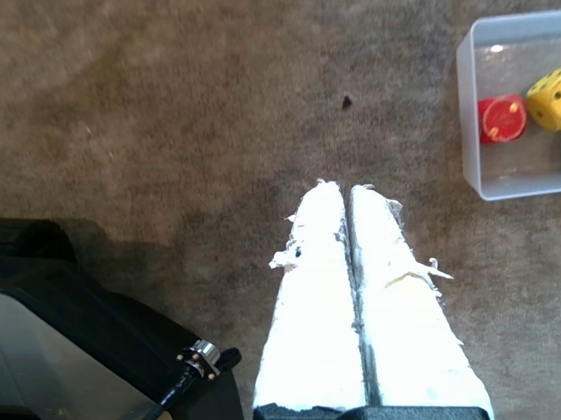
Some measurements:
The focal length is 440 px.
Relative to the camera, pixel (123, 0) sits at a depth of 19.9 in.
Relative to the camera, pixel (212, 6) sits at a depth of 19.6 in.
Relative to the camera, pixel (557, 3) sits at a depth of 18.4 in.
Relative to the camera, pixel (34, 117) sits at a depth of 21.1 in.
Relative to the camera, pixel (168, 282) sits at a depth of 22.0 in.
